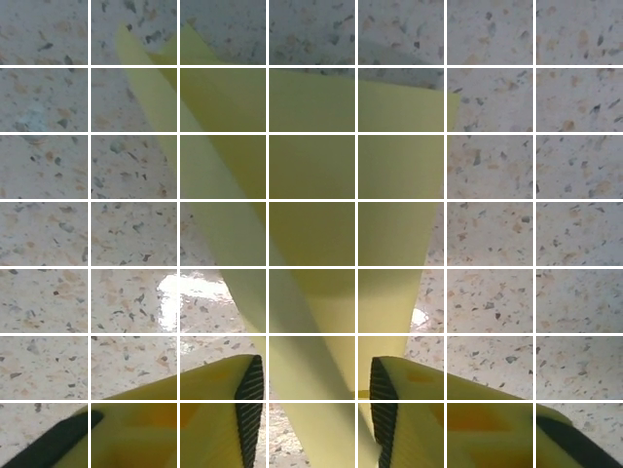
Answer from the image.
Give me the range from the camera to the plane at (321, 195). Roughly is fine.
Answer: ~11 centimetres
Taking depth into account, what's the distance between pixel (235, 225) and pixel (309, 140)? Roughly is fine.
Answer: ~3 centimetres
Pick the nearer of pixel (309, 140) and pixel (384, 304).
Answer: pixel (309, 140)
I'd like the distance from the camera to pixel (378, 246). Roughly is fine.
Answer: ~12 centimetres
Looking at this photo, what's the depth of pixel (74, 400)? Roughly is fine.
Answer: ~13 centimetres
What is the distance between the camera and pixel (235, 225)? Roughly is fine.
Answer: ~11 centimetres
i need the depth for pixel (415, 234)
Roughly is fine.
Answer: ~12 centimetres
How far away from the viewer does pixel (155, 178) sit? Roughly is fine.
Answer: ~11 centimetres
